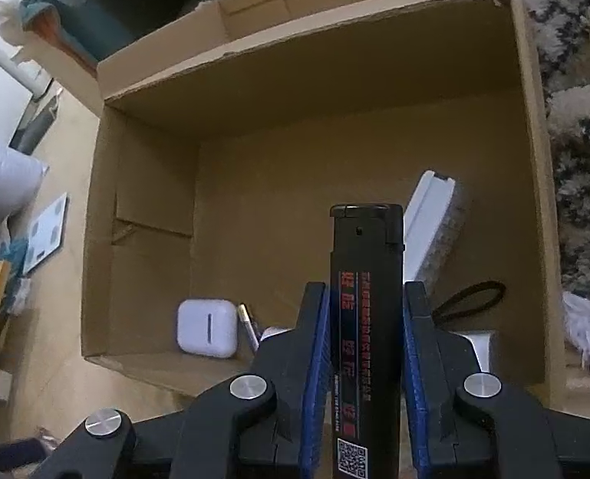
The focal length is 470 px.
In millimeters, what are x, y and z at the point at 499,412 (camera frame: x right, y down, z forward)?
(33, 30, 70)

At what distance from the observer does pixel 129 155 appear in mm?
339

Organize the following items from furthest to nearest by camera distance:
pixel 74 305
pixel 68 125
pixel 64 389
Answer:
pixel 68 125, pixel 74 305, pixel 64 389

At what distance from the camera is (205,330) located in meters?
0.345

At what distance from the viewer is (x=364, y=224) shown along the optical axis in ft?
0.363

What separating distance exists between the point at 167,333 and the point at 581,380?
0.294 metres

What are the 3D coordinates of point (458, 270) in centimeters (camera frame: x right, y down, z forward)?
(9.6, 2.0, 26.8)

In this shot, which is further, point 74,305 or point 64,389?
point 74,305

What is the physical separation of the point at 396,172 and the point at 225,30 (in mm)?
258

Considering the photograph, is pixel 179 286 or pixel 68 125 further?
pixel 68 125

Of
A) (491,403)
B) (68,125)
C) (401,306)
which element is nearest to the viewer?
(491,403)

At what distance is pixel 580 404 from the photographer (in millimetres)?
207

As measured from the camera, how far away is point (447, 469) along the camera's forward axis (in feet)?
0.214

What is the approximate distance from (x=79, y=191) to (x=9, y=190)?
1.591ft

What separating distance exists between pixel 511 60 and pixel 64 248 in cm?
159.8

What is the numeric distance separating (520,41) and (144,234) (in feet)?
0.949

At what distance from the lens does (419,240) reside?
241 millimetres

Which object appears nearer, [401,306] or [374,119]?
[401,306]

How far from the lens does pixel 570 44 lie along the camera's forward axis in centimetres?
24.7

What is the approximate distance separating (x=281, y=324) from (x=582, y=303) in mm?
199

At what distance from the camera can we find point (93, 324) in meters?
0.306

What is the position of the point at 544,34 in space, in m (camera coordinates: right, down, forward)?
(0.163, -0.135, 0.259)

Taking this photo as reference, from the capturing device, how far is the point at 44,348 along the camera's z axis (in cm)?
133.4
